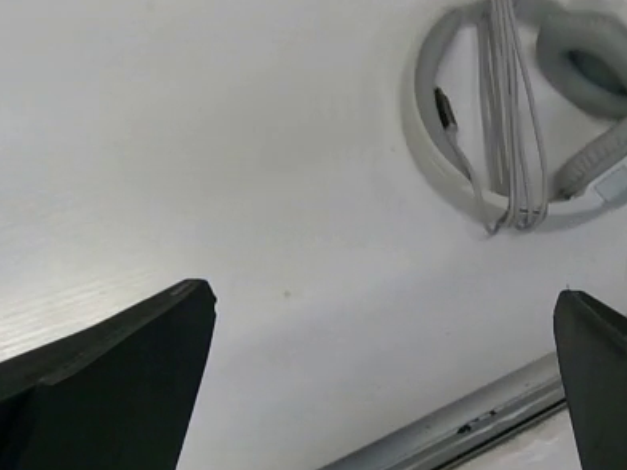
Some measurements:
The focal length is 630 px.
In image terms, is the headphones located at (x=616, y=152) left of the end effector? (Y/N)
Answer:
N
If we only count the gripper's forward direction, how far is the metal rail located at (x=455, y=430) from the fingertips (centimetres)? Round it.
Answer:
around 10 centimetres
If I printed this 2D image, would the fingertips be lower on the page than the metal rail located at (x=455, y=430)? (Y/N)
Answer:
N
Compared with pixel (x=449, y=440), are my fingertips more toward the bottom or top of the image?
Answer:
top
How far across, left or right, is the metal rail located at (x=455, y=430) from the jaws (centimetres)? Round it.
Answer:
right by 4 centimetres
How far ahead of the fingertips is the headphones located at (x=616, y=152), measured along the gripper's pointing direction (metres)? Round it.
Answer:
around 0.24 metres
